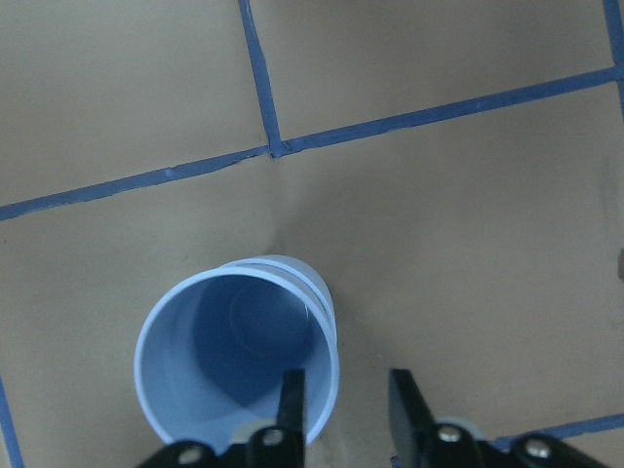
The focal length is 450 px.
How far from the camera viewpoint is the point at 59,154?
0.325 meters

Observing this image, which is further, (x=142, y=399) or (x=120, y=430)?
(x=120, y=430)

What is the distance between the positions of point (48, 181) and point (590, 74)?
15.32 inches

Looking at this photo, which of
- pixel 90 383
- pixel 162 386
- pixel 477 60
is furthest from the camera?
pixel 90 383

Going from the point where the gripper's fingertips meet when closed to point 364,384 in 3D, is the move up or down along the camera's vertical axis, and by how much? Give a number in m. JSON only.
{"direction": "down", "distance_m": 0.051}

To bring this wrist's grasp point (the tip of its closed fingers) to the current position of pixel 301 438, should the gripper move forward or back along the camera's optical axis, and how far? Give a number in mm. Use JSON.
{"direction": "back", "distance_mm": 43}

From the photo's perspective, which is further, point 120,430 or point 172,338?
point 120,430

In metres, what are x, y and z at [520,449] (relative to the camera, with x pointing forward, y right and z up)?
(0.104, 0.047, -0.051)

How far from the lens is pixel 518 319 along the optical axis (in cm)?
31.8

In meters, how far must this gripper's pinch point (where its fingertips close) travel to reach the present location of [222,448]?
0.055

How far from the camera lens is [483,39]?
0.308 m

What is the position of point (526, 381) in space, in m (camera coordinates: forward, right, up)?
(0.320, 0.148, -0.107)

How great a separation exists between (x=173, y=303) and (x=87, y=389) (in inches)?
8.40

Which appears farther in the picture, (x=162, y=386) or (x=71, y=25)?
(x=71, y=25)

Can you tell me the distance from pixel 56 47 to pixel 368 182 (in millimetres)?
243

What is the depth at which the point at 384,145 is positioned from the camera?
1.032ft

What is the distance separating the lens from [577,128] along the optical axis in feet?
1.013

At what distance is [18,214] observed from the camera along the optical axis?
32.9 cm

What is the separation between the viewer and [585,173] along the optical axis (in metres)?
0.310

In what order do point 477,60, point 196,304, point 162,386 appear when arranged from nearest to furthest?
point 162,386 → point 196,304 → point 477,60

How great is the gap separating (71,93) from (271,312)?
21.4 centimetres

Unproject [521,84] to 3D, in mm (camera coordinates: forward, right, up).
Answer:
(309, 139, 101)

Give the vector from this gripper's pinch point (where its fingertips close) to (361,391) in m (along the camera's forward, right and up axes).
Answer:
(0.165, 0.020, -0.056)

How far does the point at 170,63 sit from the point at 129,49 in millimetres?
31

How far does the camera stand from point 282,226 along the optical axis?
0.321m

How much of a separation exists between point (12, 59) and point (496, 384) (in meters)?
0.418

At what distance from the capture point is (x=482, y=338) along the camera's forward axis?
0.319 meters
